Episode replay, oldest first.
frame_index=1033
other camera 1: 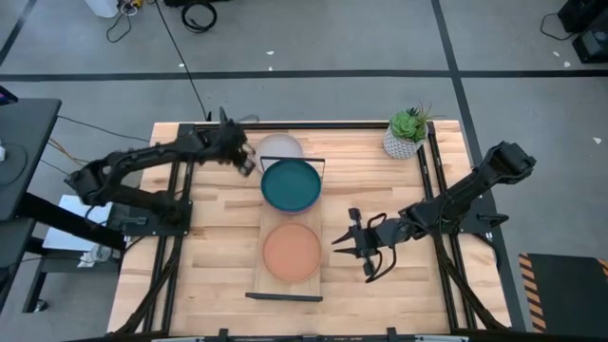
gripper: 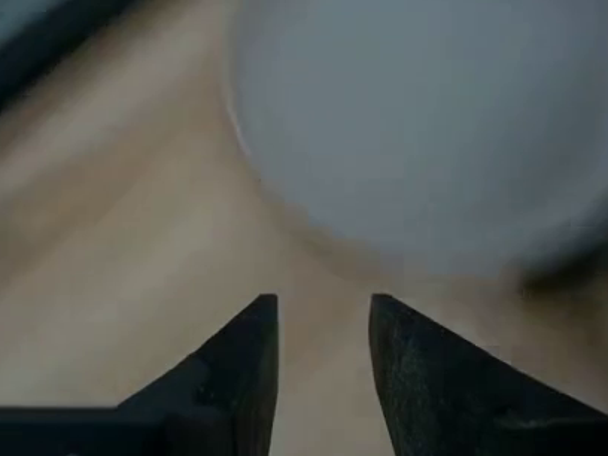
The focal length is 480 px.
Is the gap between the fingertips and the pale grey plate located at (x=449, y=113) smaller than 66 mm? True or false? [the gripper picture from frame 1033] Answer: False.
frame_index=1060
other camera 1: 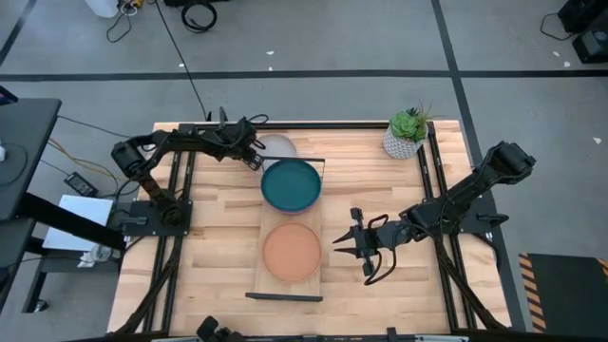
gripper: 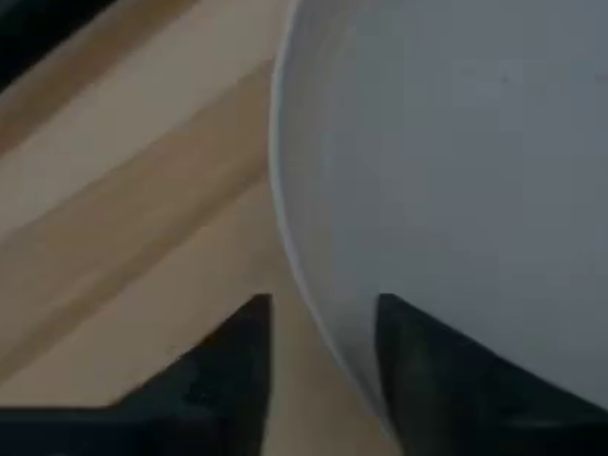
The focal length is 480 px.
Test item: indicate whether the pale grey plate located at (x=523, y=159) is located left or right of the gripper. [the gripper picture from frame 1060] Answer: right
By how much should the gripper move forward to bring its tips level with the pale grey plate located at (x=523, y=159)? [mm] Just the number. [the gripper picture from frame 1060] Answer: 15
